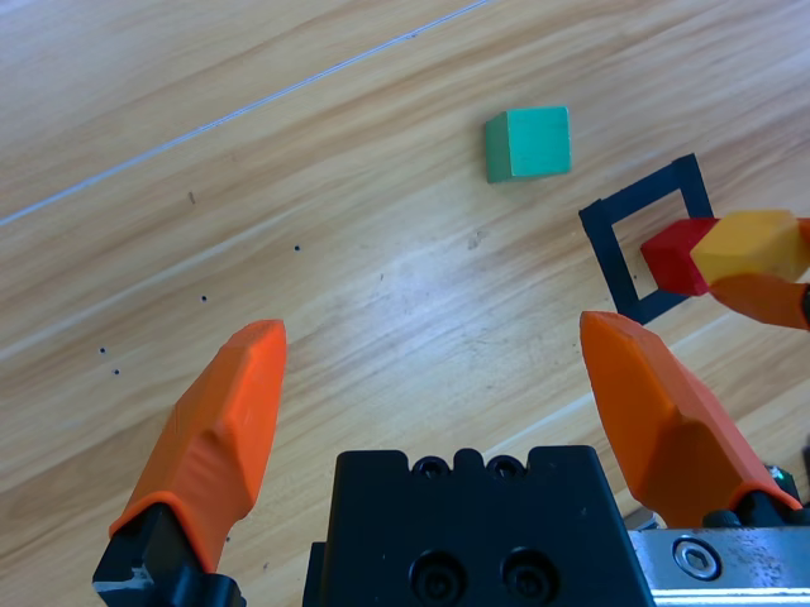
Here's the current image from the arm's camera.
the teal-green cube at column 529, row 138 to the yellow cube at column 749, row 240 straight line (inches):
5.5
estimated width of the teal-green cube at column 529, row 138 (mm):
52
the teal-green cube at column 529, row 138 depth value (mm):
300
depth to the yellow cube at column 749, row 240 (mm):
285
